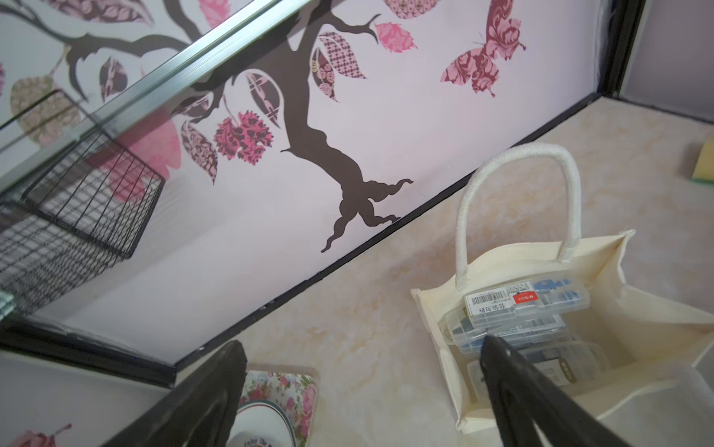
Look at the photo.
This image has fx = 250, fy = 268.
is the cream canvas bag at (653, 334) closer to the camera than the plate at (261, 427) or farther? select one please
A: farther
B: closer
B: closer
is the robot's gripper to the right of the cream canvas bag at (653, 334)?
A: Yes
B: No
B: No
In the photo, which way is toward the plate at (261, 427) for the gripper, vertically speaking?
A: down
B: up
A: down
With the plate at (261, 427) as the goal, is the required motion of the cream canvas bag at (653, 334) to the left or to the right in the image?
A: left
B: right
A: left
